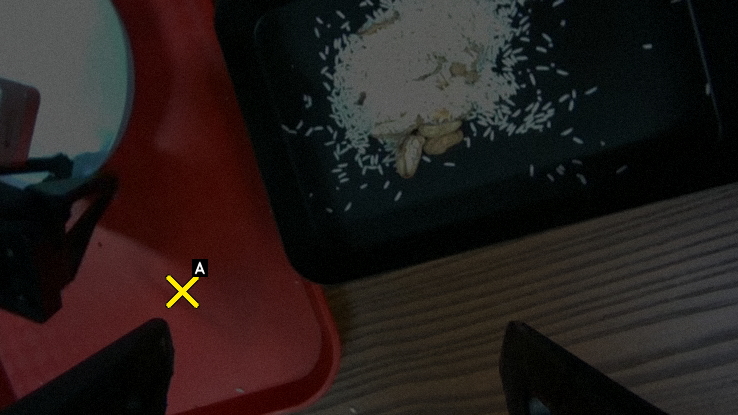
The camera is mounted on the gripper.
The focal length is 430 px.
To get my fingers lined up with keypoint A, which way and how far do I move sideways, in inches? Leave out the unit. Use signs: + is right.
-4
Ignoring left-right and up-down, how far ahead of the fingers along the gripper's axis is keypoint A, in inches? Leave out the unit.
7
